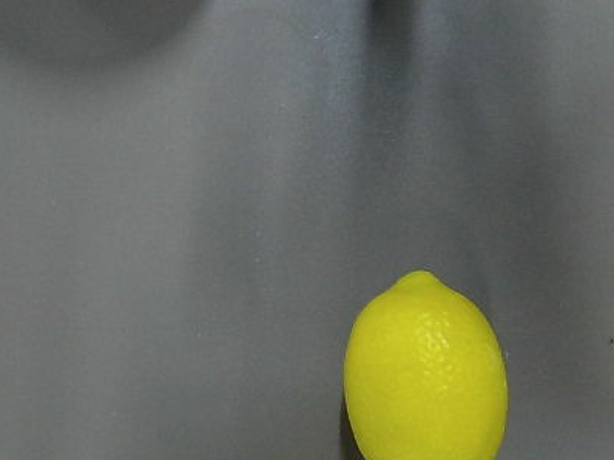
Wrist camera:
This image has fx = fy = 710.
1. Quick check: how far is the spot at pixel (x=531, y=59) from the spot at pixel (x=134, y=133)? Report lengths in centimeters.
about 19.5 cm
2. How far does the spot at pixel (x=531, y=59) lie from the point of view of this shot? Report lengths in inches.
about 13.7 in
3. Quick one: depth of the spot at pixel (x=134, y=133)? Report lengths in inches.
about 13.9 in
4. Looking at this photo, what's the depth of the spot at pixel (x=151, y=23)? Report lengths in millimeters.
about 363 mm
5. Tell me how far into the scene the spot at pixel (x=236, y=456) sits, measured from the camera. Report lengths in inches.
about 12.6 in
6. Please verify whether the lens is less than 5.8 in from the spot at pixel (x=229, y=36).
no
